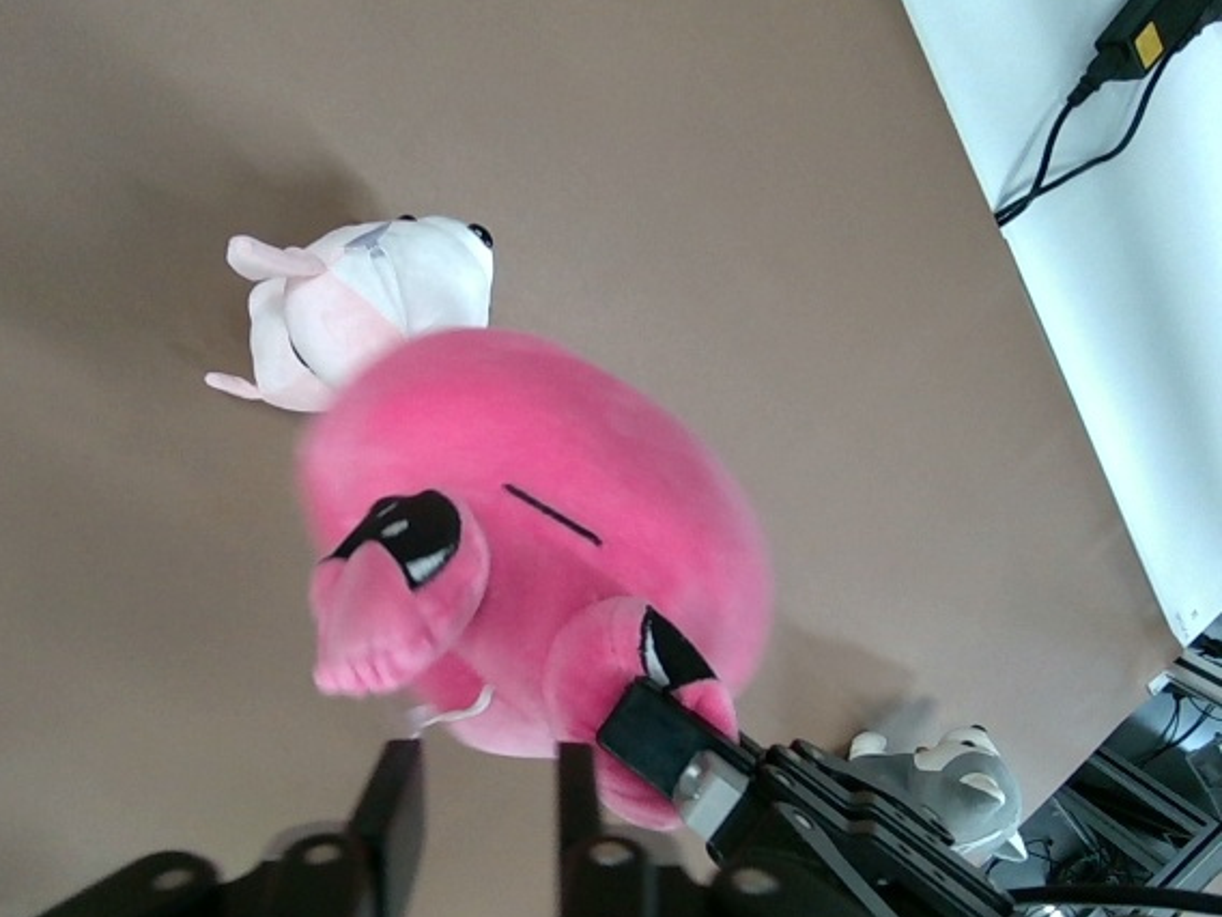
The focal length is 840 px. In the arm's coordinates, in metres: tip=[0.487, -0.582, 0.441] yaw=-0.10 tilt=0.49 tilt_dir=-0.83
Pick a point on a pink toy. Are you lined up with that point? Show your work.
Pink toy: at (521, 524)
Going straight down, the gripper lands at: (364, 560)
Error right in the image ≈ 0.067 m
Error up in the image ≈ -0.013 m (as if seen from straight overhead; perspective puts the point's pixel above the landing spot)
Image right, in the arm's axes = (cos(yaw), sin(yaw)) = (cos(-0.10), sin(-0.10)) = (0.995, -0.100)
Image up, in the arm's axes = (-sin(yaw), cos(yaw)) = (0.100, 0.995)
Move = error right × image right + error up × image up = 0.067 × (0.995, -0.100) + (-0.013) × (0.100, 0.995) = (0.065, -0.020) m
Target = tip + move = (0.487, -0.582) + (0.065, -0.020) = (0.552, -0.602) m
Length of the move = √(0.065² + (-0.020)²) = 0.068 m
Lined up (within 0.02 m)? 0.068 ≥ 0.02, so no
